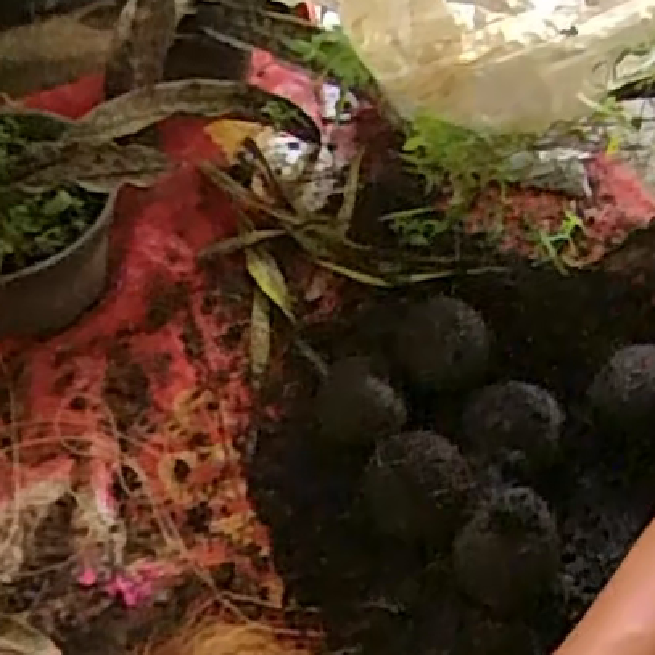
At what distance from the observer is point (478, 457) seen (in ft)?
1.928

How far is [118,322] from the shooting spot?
700 mm

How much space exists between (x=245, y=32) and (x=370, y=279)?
0.657ft

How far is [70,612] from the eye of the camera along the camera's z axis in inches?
23.11

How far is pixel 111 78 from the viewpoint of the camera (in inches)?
27.84

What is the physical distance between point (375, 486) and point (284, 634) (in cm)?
9.9

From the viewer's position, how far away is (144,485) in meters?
0.636

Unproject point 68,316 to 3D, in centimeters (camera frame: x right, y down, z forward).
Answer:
(-17.6, -0.8, 69.4)

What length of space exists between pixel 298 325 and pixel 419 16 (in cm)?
24.0

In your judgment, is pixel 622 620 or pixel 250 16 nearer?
pixel 622 620

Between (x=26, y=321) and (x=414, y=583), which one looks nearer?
(x=414, y=583)

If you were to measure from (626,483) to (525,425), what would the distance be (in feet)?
0.261

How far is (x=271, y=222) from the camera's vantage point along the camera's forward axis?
2.421 feet

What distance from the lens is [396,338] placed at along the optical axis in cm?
65.5

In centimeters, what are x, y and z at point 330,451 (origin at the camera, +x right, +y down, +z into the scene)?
(0.2, 7.7, 63.5)

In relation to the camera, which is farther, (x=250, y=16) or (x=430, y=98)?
(x=250, y=16)

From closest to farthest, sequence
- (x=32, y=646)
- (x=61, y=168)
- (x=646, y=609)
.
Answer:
(x=646, y=609) → (x=32, y=646) → (x=61, y=168)

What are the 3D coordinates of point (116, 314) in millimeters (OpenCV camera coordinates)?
(-145, -9, 701)

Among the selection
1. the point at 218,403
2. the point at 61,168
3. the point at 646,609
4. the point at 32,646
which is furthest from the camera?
the point at 218,403

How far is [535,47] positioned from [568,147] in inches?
3.65

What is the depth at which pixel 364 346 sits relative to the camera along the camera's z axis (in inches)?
25.96

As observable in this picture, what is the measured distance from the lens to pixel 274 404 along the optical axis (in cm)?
66.4

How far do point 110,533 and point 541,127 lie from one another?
1.205ft
